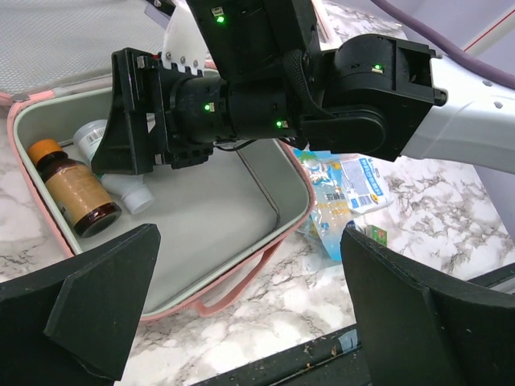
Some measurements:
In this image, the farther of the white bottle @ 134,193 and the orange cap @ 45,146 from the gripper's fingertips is the orange cap.
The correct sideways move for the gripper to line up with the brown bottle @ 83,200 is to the left.
